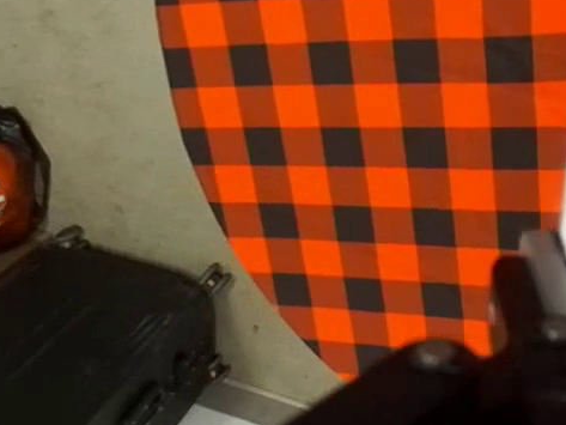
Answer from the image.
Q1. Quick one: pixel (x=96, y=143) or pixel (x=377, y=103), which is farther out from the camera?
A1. Pixel (x=96, y=143).

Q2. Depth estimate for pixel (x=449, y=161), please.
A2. 2.6 ft.

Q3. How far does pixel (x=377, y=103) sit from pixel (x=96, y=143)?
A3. 4.3 ft.

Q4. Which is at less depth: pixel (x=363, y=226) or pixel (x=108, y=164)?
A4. Pixel (x=363, y=226).

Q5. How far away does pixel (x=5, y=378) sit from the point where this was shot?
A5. 5.7 ft.

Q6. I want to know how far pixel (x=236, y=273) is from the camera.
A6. 6.5 ft.

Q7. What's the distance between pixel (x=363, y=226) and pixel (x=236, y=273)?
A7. 3.8 ft.

